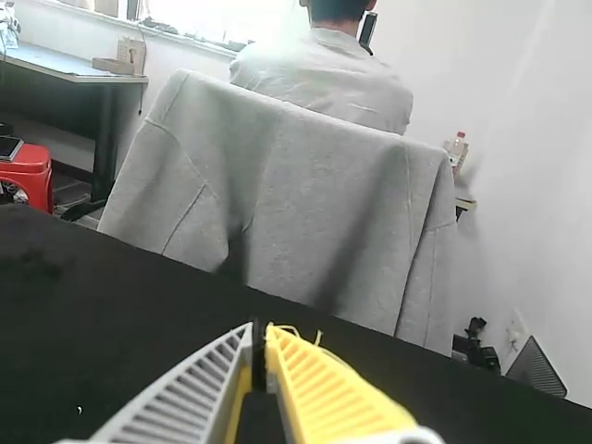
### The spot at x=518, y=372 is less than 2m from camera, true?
yes

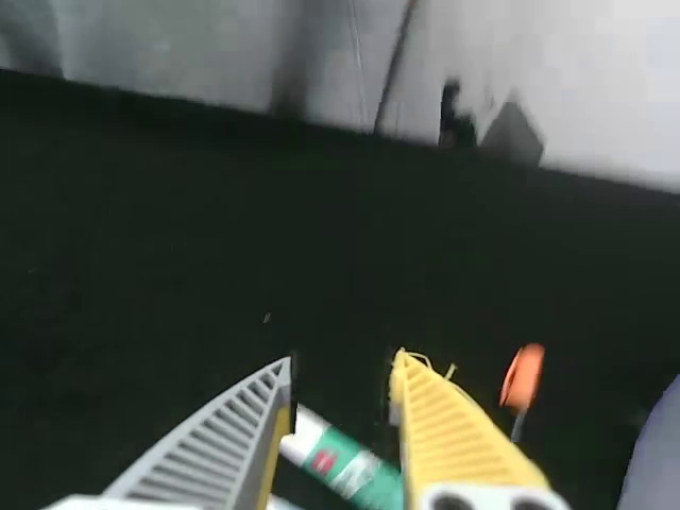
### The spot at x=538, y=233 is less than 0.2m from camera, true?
no

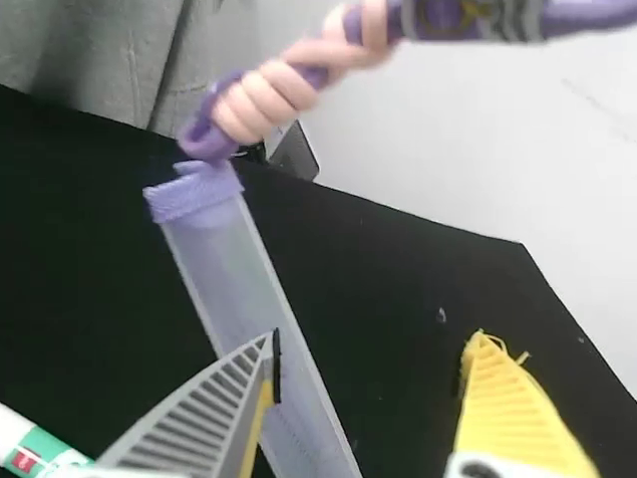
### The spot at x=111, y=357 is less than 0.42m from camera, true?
yes

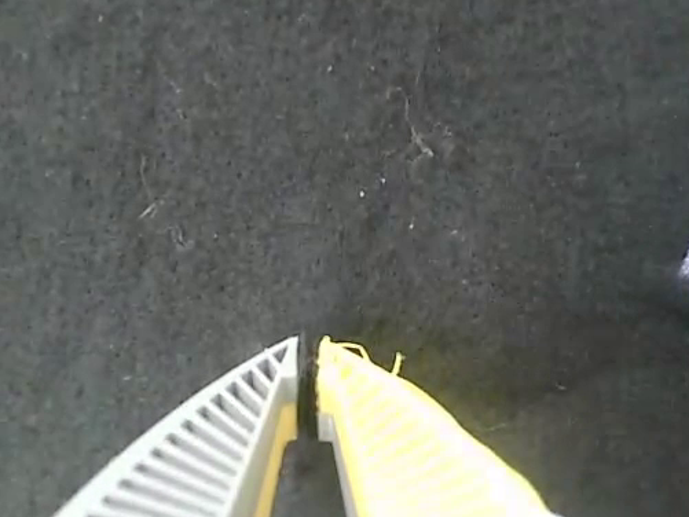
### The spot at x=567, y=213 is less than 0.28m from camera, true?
yes

